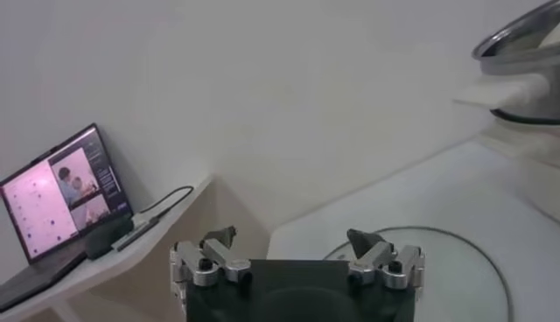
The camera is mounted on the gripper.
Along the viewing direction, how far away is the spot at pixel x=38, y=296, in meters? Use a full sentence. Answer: In camera coordinates, the spot at pixel x=38, y=296 has a depth of 0.455 meters.
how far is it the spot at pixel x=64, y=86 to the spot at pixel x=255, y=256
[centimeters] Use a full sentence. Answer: As the crow flies, the spot at pixel x=64, y=86 to the spot at pixel x=255, y=256 is 63.8 centimeters.
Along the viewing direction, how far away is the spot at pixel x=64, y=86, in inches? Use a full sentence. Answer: The camera sees the spot at pixel x=64, y=86 at a depth of 27.3 inches.
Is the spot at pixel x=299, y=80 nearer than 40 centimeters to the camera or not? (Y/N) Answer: N
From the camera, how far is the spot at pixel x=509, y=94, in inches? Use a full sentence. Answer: In this image, the depth of the spot at pixel x=509, y=94 is roughly 10.3 inches.
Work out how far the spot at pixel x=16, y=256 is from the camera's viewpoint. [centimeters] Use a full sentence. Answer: The depth of the spot at pixel x=16, y=256 is 84.6 centimeters.
